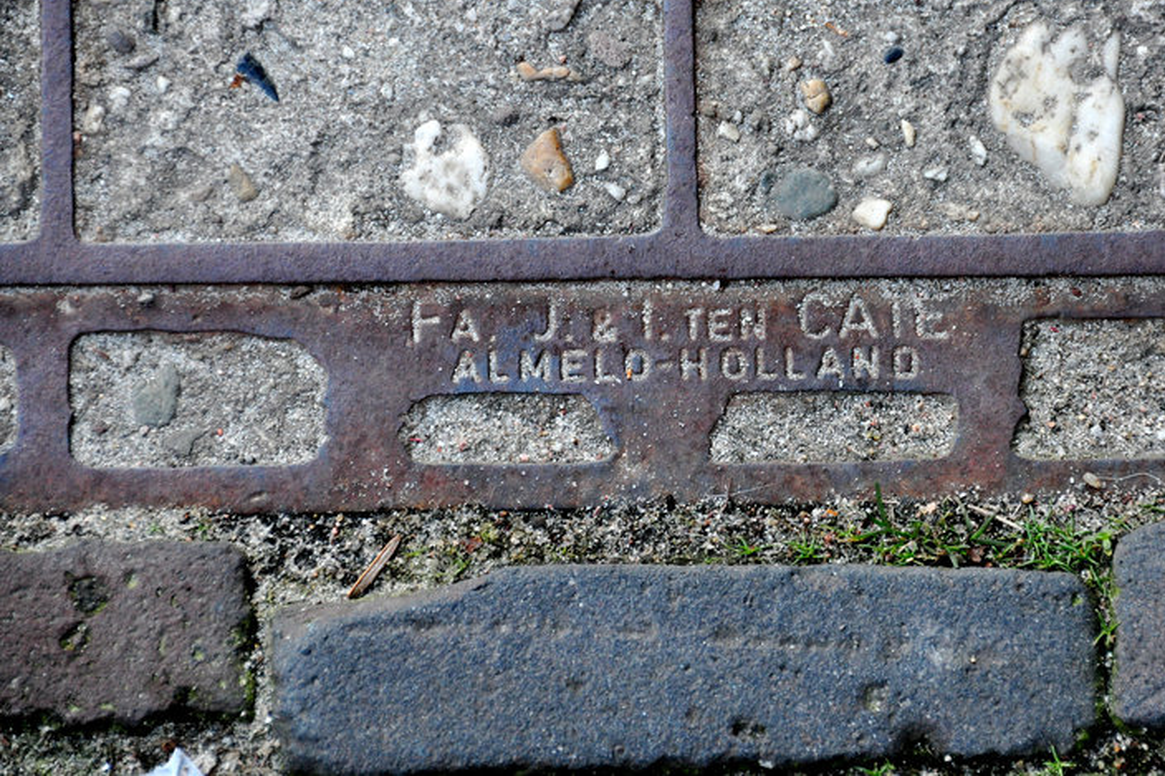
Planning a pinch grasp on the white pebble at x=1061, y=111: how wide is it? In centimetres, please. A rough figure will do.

Roughly 3 cm.

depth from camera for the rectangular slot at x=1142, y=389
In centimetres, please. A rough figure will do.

29 cm or so.

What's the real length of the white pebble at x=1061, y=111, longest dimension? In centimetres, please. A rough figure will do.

Looks like 5 cm.

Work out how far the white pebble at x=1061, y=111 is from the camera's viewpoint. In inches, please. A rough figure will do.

Depth: 11 in.

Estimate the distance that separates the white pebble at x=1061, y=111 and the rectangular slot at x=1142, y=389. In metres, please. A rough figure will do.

Somewhere around 0.07 m.

